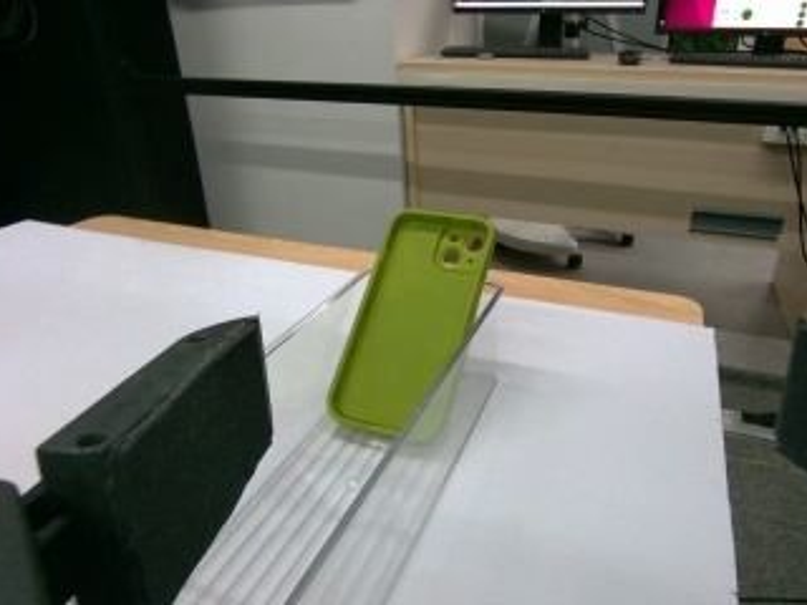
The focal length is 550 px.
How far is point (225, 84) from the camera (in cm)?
132.9
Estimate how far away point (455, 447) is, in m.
0.306
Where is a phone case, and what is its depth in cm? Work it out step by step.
Location: (427, 278)
Endpoints: (373, 430), (452, 214)
Span in pixels = sqrt((452 - 373)^2 + (430 - 214)^2) = 230 px
Actual span: about 15.2 cm
Depth = focal length * actual span / span in pixels = 550 * 15.2 / 230 = 36.3 cm
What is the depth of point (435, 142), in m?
1.563
